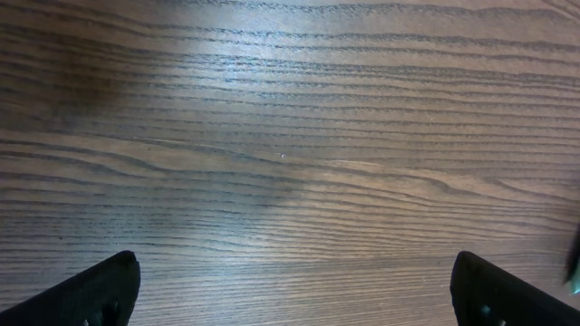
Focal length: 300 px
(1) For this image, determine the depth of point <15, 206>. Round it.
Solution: 5 inches from the camera.
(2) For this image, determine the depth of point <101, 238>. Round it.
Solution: 6 inches from the camera.
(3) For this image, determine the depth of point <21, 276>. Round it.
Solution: 6 inches from the camera.
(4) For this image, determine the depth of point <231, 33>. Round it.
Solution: 5 inches from the camera.
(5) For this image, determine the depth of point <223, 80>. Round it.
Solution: 5 inches from the camera.
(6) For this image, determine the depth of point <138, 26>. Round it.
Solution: 5 inches from the camera.
